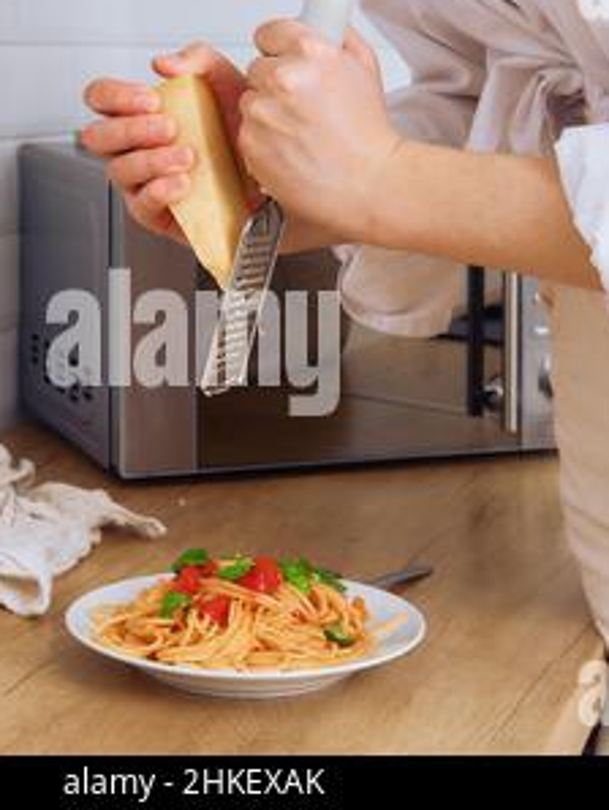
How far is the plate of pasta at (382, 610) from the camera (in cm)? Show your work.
Endpoints: (62, 621), (426, 635)
Actual size: about 20.7 cm
Apparent size = sqrt((426 - 62)^2 + (635 - 621)^2) = 364 px
Focal length: about 1810 px
Depth = focal length * actual size / apparent size = 1810 * 20.7 / 364 = 102.9 cm
